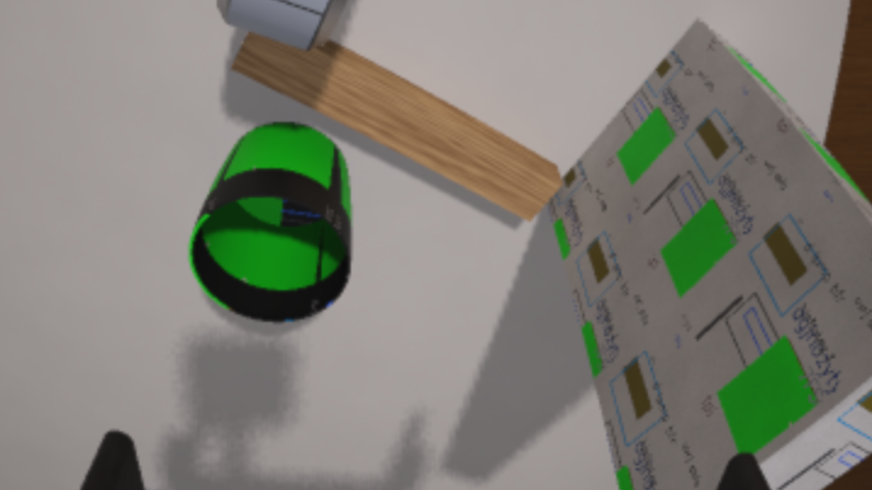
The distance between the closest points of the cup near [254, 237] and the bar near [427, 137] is 0.013m.
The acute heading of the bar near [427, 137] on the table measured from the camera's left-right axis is 33°.
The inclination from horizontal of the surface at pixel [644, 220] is 90°.
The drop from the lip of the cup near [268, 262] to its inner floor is 0.058m.
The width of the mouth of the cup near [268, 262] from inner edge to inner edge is 0.059m.
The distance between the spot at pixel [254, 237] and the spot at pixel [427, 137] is 0.090m.
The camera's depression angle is 52°.
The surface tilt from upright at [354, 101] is 90°.
